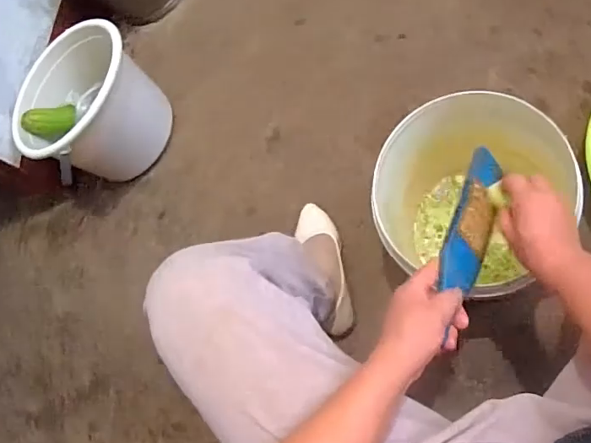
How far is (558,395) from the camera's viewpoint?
17.65 inches

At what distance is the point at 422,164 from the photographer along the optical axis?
2.269 ft

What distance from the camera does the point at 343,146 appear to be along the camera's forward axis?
3.116 ft

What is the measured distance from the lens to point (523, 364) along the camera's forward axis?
751 millimetres

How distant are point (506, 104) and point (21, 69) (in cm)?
98.0

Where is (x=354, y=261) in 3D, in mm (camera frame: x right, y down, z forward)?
(97, 66, 851)

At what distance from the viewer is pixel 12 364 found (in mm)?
1166

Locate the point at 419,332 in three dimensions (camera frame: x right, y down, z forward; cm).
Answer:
(10.4, 9.3, 42.2)

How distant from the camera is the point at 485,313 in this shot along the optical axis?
2.541 feet

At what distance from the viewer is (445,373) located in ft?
2.557

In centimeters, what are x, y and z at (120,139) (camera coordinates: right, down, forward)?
(-32.4, -15.1, 90.8)

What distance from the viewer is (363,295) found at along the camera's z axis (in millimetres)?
830

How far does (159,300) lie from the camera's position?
0.470m
